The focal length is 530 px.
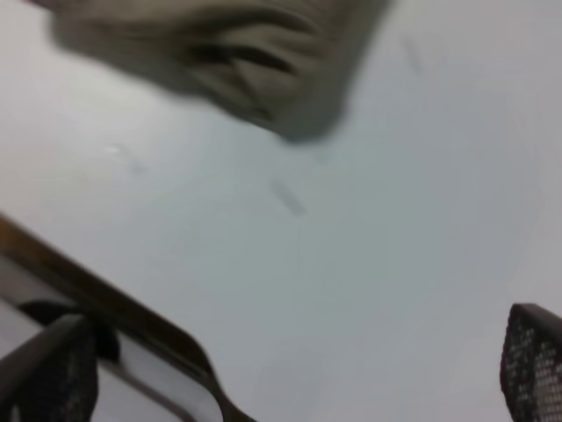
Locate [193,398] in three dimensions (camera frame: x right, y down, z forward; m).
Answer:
(-0.062, 0.130, 0.376)

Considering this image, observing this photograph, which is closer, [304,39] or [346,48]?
[304,39]

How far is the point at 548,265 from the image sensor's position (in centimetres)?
39.5

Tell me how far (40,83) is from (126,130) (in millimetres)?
75

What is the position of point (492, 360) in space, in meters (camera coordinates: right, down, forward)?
(0.148, 0.105, 0.383)

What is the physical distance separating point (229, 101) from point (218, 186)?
0.064m

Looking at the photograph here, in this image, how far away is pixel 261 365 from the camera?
1.245 feet

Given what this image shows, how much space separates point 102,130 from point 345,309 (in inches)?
8.85

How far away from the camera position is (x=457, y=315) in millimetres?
388

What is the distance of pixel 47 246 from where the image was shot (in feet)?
1.281

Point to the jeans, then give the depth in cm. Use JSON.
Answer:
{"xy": [255, 53], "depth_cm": 36.0}

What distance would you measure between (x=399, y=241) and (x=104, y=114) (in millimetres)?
241

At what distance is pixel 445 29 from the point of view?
0.426 meters

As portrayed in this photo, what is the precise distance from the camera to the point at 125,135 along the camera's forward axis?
40.5 cm

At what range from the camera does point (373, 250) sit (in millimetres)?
395

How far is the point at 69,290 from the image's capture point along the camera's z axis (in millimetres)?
386
